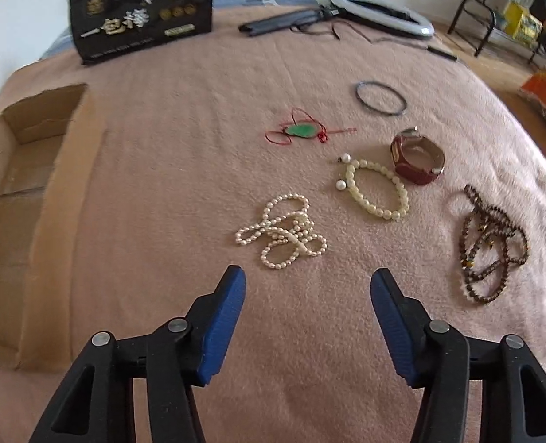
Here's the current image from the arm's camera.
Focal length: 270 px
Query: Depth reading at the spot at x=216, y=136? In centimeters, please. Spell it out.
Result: twenty-five centimetres
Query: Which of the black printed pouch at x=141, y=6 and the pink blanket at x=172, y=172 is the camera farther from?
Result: the black printed pouch
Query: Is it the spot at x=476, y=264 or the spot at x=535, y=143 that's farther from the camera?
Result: the spot at x=535, y=143
